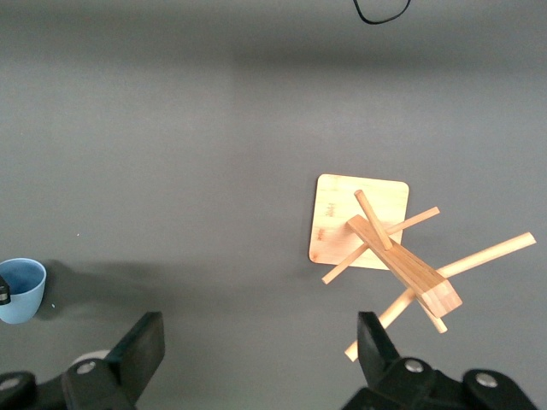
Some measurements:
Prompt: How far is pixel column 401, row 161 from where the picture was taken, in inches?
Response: Close to 22.9 inches.

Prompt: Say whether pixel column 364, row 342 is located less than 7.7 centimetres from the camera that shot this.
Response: No

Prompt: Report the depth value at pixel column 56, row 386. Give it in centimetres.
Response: I'd say 10.3 centimetres.

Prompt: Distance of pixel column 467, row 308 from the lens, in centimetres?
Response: The camera is 61.3 centimetres from pixel column 467, row 308.

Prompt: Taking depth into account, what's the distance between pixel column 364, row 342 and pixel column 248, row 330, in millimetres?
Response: Straight line: 533 millimetres.

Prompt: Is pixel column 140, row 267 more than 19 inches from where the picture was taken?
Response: Yes

